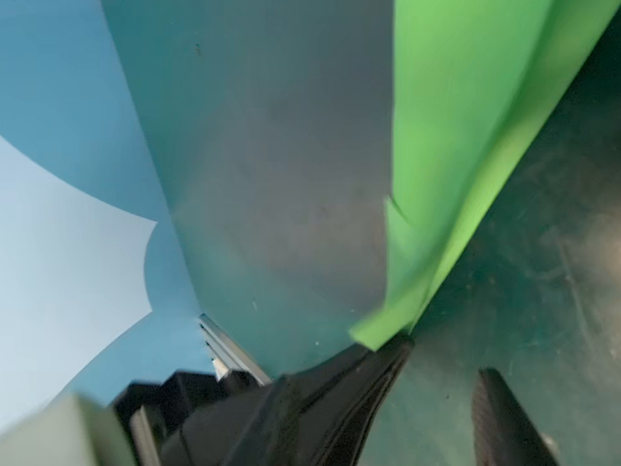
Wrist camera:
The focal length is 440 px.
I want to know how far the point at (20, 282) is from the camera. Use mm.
686 mm

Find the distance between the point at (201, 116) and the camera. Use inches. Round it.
16 in

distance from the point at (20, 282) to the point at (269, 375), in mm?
396 mm

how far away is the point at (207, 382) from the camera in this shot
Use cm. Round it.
18 cm

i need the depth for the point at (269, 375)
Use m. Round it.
0.52 m

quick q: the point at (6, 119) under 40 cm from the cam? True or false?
false

